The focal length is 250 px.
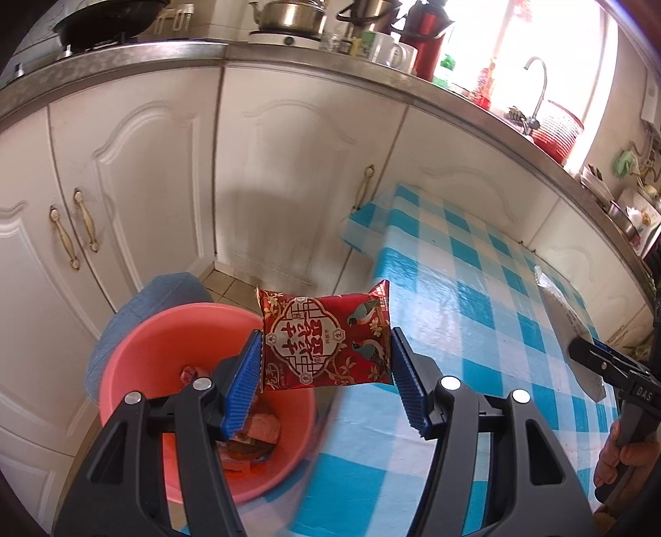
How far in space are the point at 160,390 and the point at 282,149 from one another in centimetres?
52.3

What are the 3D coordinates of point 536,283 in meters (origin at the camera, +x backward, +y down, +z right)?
(-0.365, 0.026, 0.406)

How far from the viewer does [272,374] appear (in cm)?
10.6

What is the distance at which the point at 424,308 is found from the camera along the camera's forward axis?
9.15 inches

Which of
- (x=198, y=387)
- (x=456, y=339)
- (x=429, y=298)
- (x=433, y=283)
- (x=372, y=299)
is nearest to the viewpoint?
(x=198, y=387)

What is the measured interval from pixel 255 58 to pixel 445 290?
0.551 metres

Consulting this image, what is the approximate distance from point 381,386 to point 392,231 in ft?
0.693

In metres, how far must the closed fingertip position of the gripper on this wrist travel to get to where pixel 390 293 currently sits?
0.122

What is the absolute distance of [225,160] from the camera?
57.3 centimetres

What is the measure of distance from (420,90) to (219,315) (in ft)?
1.569

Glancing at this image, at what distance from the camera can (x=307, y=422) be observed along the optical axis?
20.5 centimetres

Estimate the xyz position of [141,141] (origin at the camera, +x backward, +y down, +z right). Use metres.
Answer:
(-0.328, -0.235, -0.340)

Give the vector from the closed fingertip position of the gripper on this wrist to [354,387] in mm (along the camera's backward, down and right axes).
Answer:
(-28, 45, 19)

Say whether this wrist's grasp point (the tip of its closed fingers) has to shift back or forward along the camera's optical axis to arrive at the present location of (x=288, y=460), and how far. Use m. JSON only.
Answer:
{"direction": "forward", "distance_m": 0.046}

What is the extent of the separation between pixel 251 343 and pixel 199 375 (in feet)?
0.927

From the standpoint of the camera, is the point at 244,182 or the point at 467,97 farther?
the point at 467,97

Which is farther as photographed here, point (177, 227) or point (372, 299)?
point (177, 227)

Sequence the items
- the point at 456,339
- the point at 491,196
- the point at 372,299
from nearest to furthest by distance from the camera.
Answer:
1. the point at 372,299
2. the point at 456,339
3. the point at 491,196

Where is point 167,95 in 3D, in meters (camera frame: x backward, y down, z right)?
(-0.321, -0.330, -0.301)

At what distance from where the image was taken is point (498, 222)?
1.547ft

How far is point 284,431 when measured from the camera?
12.25 inches

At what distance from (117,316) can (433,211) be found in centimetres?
52.2

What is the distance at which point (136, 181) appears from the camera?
0.364 metres

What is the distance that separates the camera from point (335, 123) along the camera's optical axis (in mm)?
453

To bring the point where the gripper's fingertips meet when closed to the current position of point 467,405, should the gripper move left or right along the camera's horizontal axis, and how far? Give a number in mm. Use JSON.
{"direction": "right", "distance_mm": 44}

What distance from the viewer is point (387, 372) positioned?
110 mm

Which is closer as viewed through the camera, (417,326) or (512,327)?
(417,326)
